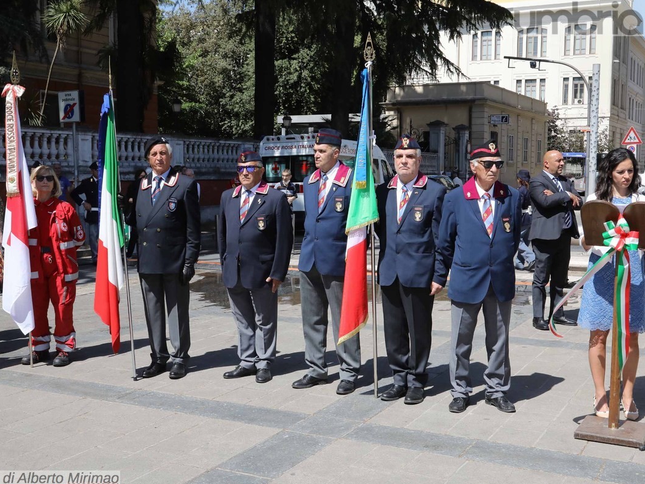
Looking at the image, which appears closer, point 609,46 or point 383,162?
point 383,162

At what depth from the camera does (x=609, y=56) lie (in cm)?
6081

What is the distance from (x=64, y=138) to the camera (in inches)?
714

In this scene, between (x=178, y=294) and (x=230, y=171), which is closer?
(x=178, y=294)

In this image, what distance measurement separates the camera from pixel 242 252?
21.2 feet

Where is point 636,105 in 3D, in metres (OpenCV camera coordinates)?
(32.12, -13.91, 78.42)

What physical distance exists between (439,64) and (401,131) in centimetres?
1950

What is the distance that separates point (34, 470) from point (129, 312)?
227 centimetres

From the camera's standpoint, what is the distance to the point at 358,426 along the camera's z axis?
5290mm

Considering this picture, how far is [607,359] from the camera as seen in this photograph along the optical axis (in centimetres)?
706

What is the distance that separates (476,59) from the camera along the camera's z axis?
63.9 meters

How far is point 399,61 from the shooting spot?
75.0 ft

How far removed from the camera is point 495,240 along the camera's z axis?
5509 millimetres

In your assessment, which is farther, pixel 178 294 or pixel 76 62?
pixel 76 62

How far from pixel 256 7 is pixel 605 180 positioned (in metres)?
18.0

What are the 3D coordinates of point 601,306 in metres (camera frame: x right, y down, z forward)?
(1.86, 0.43, 5.13)

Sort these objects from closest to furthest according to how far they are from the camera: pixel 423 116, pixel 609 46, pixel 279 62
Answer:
1. pixel 279 62
2. pixel 423 116
3. pixel 609 46

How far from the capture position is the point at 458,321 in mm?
5647

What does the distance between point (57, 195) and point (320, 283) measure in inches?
111

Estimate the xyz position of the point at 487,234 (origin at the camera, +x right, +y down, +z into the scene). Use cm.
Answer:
(118, -6, 551)

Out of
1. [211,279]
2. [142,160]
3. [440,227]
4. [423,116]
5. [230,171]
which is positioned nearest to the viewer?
[440,227]

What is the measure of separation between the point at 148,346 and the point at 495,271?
389 cm

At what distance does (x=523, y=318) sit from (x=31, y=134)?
12698 millimetres
